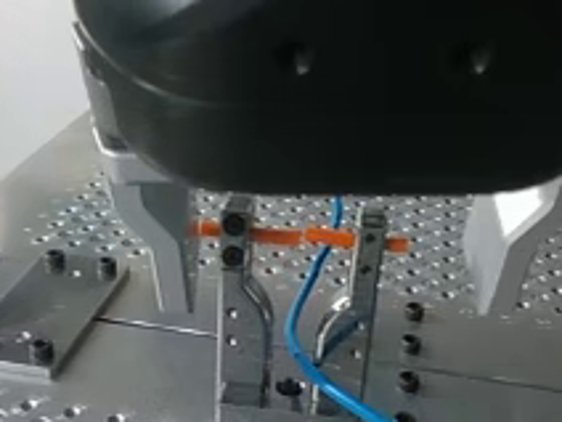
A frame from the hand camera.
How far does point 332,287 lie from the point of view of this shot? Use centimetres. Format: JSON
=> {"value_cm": 44.4}
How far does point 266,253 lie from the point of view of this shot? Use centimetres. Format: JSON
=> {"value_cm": 47.6}
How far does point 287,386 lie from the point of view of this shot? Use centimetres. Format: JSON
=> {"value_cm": 17.6}
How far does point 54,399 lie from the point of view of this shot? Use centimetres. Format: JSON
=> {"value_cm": 35.2}
